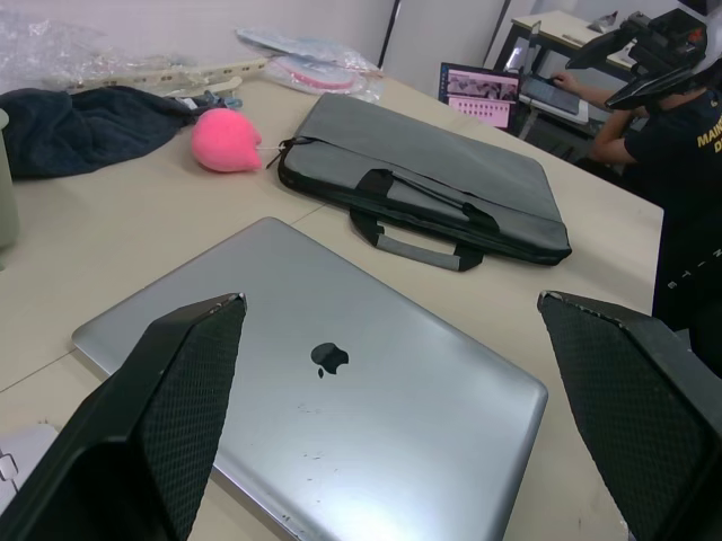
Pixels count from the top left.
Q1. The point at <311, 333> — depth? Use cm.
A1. 37.1 cm

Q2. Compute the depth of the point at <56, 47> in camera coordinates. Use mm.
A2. 534 mm

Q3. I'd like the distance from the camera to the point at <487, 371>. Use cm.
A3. 38.6 cm

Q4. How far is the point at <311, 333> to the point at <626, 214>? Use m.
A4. 0.662 m

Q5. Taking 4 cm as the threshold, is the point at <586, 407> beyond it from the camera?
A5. yes

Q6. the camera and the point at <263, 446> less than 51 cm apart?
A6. yes

